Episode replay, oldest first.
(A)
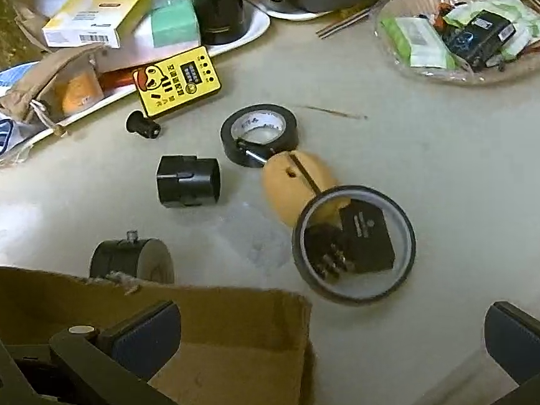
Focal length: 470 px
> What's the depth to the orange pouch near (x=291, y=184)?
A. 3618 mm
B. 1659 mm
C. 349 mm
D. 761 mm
C
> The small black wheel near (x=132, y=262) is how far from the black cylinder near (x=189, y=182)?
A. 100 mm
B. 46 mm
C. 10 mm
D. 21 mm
A
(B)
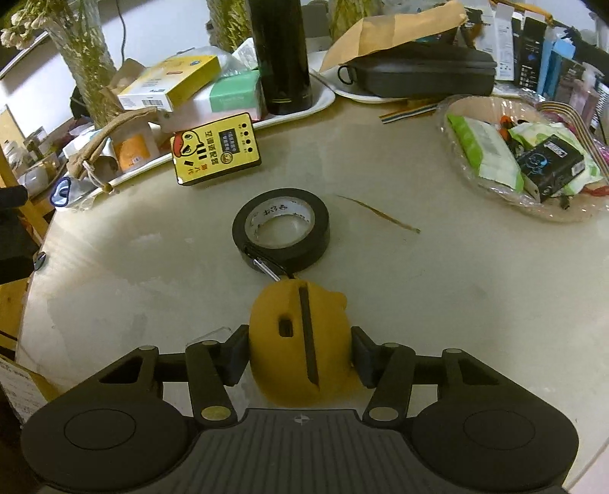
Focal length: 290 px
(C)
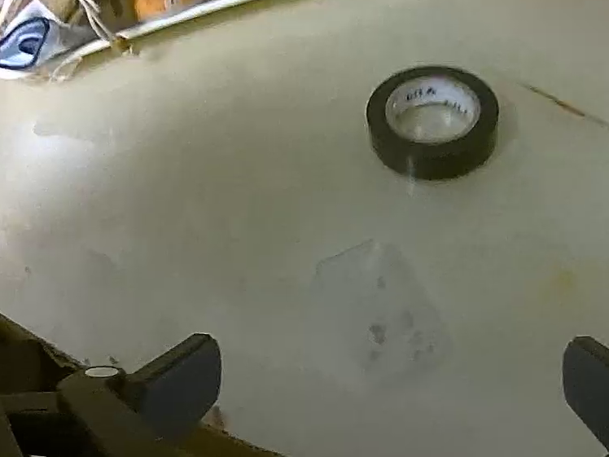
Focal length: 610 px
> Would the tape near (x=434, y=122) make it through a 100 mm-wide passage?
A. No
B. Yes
B
